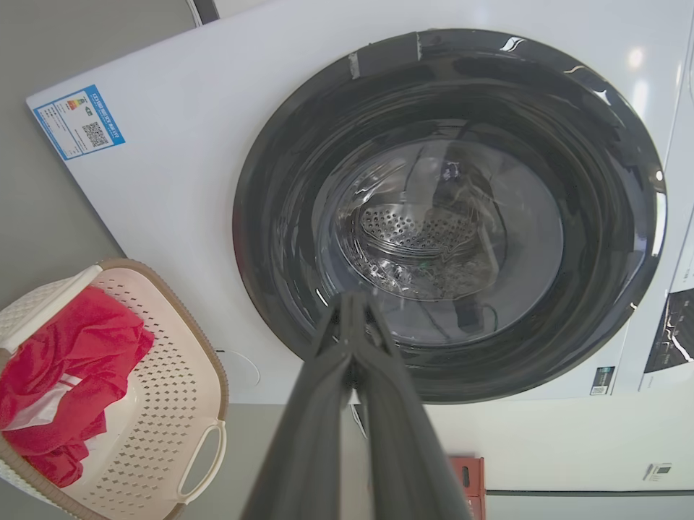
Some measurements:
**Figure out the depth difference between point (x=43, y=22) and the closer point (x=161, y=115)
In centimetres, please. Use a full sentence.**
With point (x=161, y=115) set to zero depth, point (x=43, y=22) sits at 7.5 cm.

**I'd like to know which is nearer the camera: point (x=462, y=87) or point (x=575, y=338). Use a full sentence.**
Between point (x=462, y=87) and point (x=575, y=338), the lens is nearest to point (x=462, y=87).

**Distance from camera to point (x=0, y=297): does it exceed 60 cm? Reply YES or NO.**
NO

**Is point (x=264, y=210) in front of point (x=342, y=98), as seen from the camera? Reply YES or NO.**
NO

